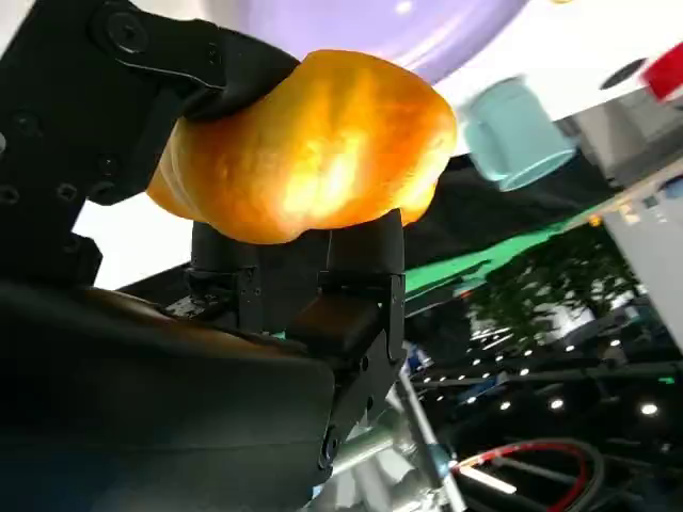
[request] in the picture how much farther away pixel 569,96 is than the plate seen at 427,21
Round it.
[reply] Pixel 569,96 is 10 in farther back.
[request] What's the depth to pixel 465,386? Round it.
[reply] Around 181 in.
[request] For this image, determine the depth of pixel 586,35. Round it.
[reply] 16 in or so.
[request] Looking at this photo, what's the depth of pixel 562,400? Round it.
[reply] Pixel 562,400 sits about 164 in away.
[request] From the camera, how far is pixel 550,84? Round it.
[reply] About 19 in from the camera.
[request] Give me the range from the camera to pixel 445,57. Round it.
[reply] The depth is 12 in.
[request] What depth would a depth sensor at the camera report for pixel 610,374? Round it.
[reply] 155 in, roughly.
